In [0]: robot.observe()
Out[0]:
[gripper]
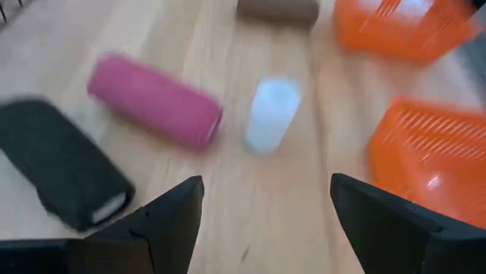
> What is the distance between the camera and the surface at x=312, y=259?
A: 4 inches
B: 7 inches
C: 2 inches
B
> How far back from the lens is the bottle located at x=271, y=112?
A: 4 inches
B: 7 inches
B
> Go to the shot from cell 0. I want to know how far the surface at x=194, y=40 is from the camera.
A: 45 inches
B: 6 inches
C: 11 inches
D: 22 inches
C
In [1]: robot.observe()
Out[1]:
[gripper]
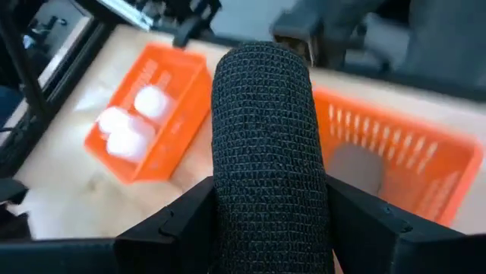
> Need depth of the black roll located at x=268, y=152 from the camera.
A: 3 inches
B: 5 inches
A
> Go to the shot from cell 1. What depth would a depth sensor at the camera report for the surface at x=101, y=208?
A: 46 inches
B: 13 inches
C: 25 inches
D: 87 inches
B
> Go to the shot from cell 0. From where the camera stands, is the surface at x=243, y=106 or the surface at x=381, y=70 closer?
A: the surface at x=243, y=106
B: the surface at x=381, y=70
A
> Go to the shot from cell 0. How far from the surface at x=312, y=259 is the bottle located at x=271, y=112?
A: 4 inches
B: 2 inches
A
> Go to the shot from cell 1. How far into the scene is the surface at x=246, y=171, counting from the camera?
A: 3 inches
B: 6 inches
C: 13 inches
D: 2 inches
A
